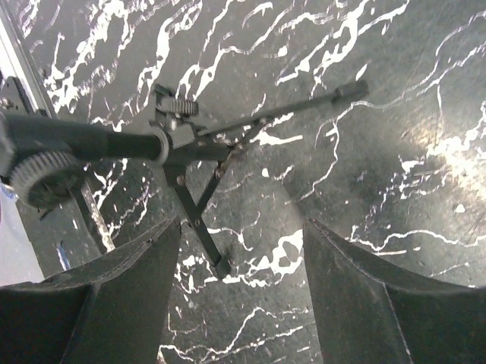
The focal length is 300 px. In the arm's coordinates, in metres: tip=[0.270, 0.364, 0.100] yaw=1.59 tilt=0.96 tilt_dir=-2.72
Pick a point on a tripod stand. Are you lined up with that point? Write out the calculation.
Tripod stand: at (44, 151)
Where the gripper would land, going straight down: (295, 211)
Offset right in the picture ≈ -0.036 m
Offset up in the picture ≈ 0.032 m
Picture right, in the arm's axes = (cos(yaw), sin(yaw)) = (cos(1.59), sin(1.59)) = (-0.019, 1.000)
Picture up, in the arm's axes = (-sin(yaw), cos(yaw)) = (-1.000, -0.019)
Move = offset right × picture right + offset up × picture up = -0.036 × (-0.019, 1.000) + 0.032 × (-1.000, -0.019) = (-0.031, -0.037) m
New position = tip + move = (0.270, 0.364) + (-0.031, -0.037) = (0.239, 0.327) m
Length of the move = √((-0.031)² + (-0.037)²) = 0.048 m
Lined up (within 0.02 m)? 0.048 ≥ 0.02, so no
